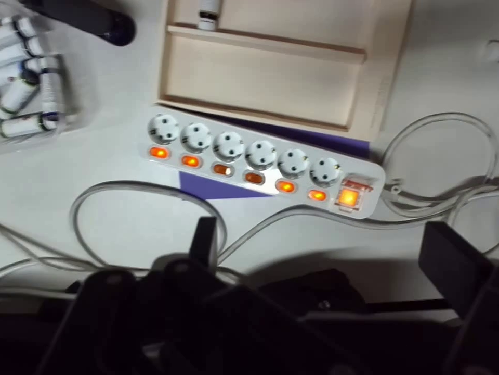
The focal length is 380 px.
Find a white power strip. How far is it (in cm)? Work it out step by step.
Pixel: (332, 181)
Edge pixels: (144, 131), (380, 194)
Size in the image = sqrt((380 - 144)^2 + (194 - 131)^2) = 244 px
Actual size ≈ 30.6 cm
Distance from the camera = focal length * actual size / size in the image = 380 * 30.6 / 244 = 47.7 cm
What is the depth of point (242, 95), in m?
0.495
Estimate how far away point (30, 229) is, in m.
0.562
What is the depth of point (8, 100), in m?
0.493
